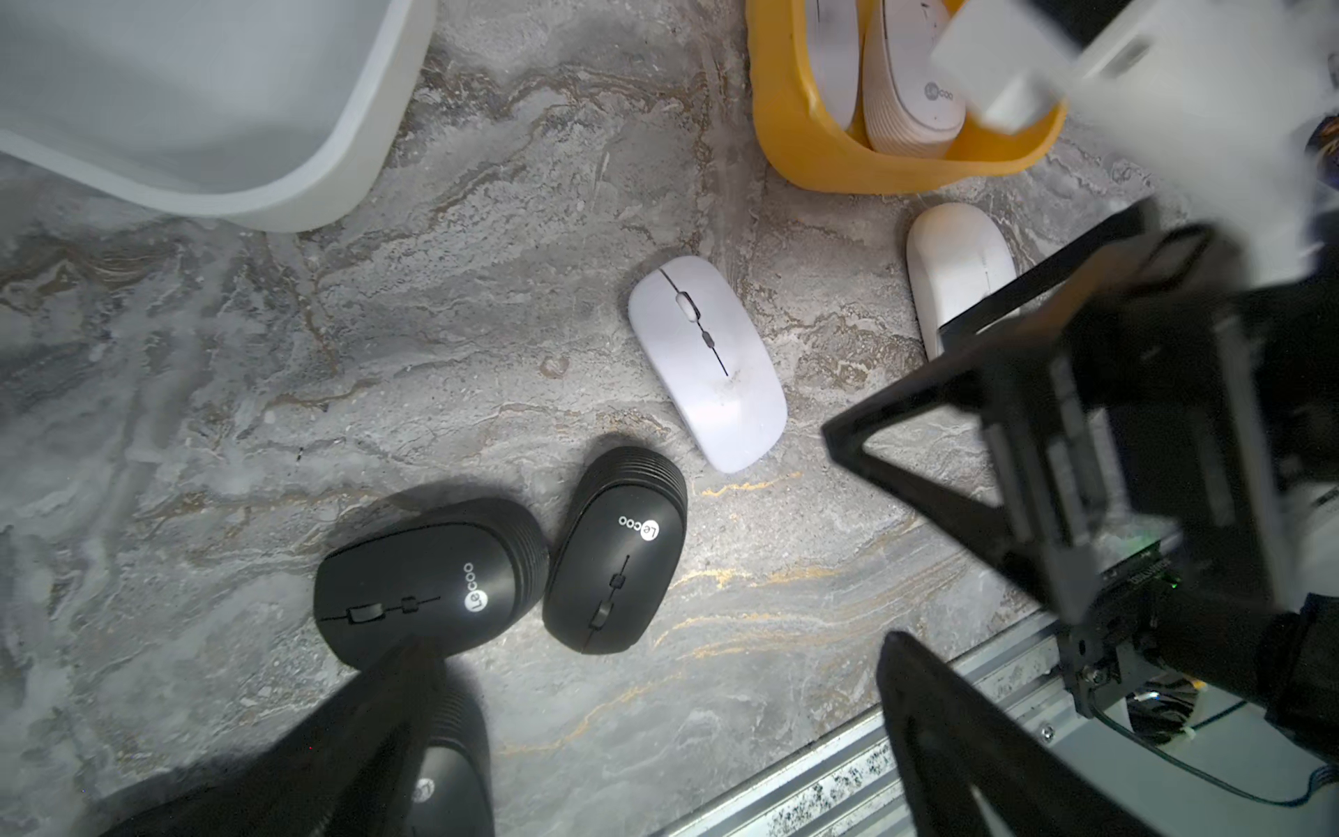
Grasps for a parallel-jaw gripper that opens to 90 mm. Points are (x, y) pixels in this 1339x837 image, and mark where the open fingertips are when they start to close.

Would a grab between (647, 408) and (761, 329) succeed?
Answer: Yes

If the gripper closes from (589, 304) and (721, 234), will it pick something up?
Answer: No

